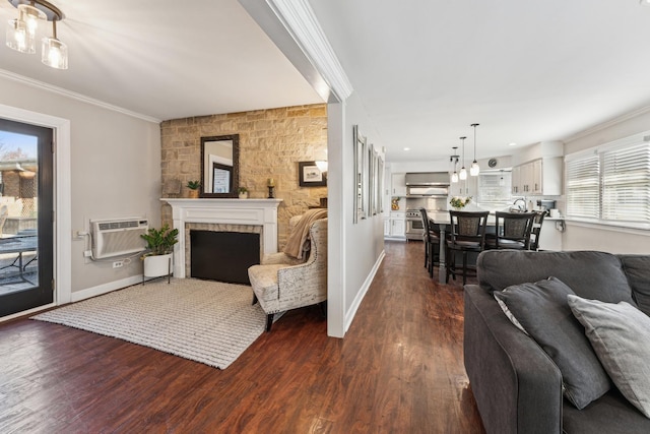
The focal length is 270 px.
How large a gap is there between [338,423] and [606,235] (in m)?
5.06

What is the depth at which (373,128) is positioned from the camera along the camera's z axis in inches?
168

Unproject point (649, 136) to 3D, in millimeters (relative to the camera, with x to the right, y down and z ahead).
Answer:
(4088, -1011, 3459)

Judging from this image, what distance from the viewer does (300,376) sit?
1.94 m

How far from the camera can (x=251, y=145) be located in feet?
12.9

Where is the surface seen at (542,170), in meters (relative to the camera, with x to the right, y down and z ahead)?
(4.31, -0.92, 5.43)

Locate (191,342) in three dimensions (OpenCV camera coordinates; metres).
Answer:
(-1.16, 1.08, 2.38)

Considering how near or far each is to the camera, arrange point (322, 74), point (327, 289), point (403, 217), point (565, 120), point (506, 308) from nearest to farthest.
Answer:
point (506, 308) < point (322, 74) < point (327, 289) < point (565, 120) < point (403, 217)

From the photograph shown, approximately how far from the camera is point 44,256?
3121 millimetres

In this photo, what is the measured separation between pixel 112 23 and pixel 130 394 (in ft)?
8.41

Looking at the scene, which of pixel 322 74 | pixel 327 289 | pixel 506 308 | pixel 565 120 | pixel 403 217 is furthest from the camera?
pixel 403 217

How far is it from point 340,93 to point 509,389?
7.39 ft

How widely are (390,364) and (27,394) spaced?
2423 mm

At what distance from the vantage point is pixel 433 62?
92.0 inches

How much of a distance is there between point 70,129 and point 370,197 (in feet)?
12.7

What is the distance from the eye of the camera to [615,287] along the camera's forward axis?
1.40 meters

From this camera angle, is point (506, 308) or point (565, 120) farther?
point (565, 120)

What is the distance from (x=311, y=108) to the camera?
363cm

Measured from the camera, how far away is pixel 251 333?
8.32 feet

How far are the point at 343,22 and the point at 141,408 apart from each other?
2.71 meters

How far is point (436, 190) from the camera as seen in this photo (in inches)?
319

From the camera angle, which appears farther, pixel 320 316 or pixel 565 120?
pixel 565 120

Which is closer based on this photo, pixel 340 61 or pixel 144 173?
pixel 340 61
